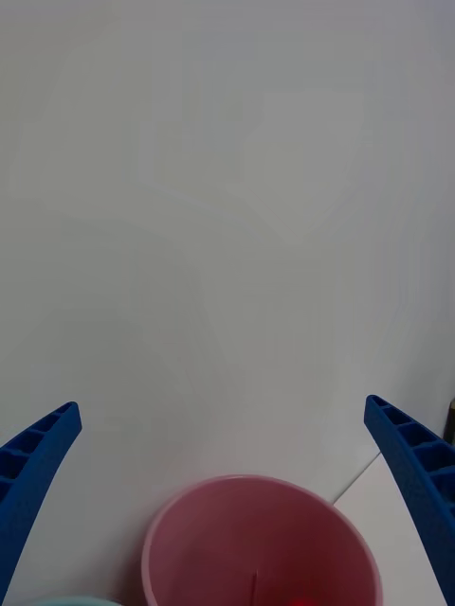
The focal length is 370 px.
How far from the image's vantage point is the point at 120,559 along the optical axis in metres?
0.29

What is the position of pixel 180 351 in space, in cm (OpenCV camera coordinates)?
(-3.5, 3.6, 28.5)

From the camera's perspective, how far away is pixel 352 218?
1.439ft

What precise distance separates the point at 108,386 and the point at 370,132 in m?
0.39

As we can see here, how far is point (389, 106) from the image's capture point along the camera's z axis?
0.44m

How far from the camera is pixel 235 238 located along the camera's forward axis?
302mm

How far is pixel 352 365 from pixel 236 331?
0.922 ft

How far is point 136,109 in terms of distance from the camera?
8.50 inches

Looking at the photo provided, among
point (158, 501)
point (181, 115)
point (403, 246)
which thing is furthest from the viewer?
point (403, 246)

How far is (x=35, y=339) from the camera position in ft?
0.67

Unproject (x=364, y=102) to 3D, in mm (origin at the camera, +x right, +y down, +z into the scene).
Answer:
(149, -218, 398)

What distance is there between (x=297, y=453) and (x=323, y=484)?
0.14 metres

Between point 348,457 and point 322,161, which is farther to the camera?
point 348,457

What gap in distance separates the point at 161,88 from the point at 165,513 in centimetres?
30.7

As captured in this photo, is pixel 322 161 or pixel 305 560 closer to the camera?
pixel 305 560

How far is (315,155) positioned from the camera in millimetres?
357

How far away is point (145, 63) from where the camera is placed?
0.699ft

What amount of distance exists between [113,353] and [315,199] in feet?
0.82

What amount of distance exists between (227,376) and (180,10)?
0.27 metres

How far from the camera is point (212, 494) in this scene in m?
0.33

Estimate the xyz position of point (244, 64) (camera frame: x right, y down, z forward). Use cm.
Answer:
(1.3, -17.3, 26.6)

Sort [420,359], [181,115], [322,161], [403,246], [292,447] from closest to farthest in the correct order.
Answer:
1. [181,115]
2. [322,161]
3. [292,447]
4. [403,246]
5. [420,359]

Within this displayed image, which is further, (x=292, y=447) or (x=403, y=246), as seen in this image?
(x=403, y=246)
